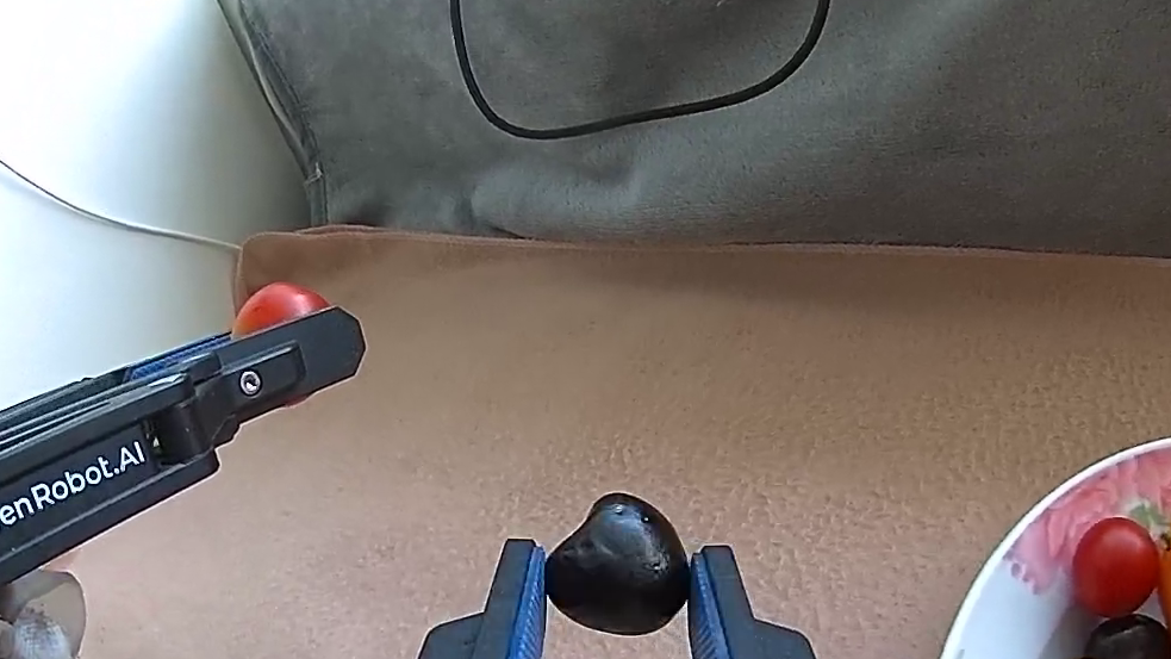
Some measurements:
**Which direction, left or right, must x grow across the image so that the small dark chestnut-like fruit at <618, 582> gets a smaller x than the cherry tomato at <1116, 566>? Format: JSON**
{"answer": "right"}

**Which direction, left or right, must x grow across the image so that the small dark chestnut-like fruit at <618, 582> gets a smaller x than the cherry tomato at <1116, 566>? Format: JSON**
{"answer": "right"}

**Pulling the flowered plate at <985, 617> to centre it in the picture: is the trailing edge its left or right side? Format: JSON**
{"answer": "right"}

